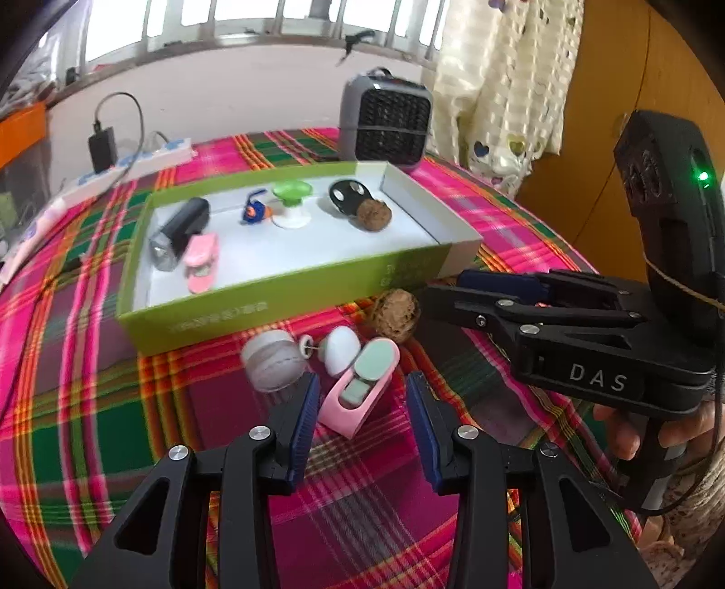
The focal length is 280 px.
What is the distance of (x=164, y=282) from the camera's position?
6.14 inches

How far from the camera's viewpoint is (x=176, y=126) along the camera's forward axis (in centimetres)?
36.4

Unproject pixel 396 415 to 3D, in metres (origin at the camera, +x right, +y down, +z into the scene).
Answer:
(0.016, 0.052, 0.129)

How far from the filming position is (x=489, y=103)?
536 millimetres

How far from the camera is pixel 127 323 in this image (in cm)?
9.9

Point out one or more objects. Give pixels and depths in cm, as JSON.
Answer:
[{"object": "black flashlight", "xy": [181, 231], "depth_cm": 16.1}, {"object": "blue toy", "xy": [254, 211], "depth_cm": 20.1}, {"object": "pink clip", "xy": [202, 263], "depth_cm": 14.1}, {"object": "green-topped suction cup", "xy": [291, 200], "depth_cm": 19.9}, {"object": "walnut", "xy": [374, 215], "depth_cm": 21.5}, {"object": "black disc", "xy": [347, 195], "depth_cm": 23.2}]

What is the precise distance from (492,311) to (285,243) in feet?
0.505

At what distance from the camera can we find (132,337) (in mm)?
105

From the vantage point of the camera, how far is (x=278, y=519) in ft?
0.287

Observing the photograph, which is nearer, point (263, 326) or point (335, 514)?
point (335, 514)

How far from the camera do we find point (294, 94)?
449mm

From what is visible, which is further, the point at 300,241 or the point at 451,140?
the point at 451,140

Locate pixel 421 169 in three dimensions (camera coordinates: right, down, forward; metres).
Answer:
(0.088, -0.207, 0.376)

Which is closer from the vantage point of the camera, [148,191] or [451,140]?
[148,191]

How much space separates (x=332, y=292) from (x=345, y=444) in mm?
81

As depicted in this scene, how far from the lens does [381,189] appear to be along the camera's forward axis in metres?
0.287

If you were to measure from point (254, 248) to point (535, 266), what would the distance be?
0.876 ft

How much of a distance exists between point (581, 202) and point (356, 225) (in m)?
0.968
